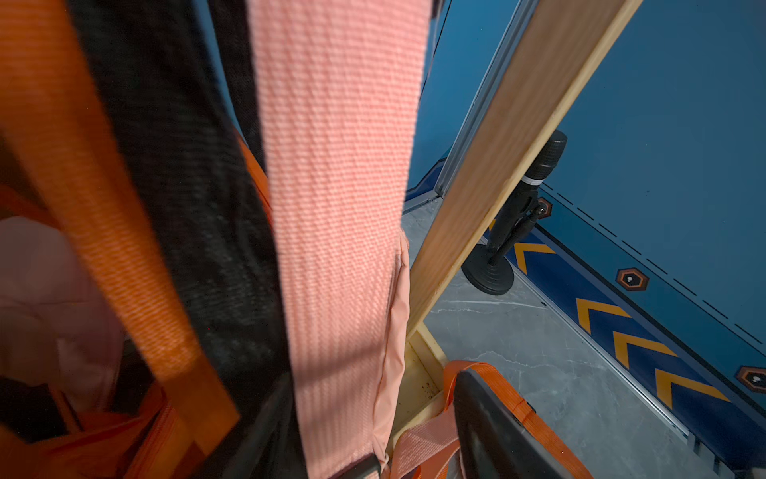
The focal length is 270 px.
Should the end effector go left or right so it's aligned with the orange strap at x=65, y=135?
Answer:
left
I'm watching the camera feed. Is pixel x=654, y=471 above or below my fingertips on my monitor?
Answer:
below
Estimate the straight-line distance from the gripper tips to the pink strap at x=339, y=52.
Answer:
9.4 cm
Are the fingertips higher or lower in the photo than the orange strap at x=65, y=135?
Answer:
lower
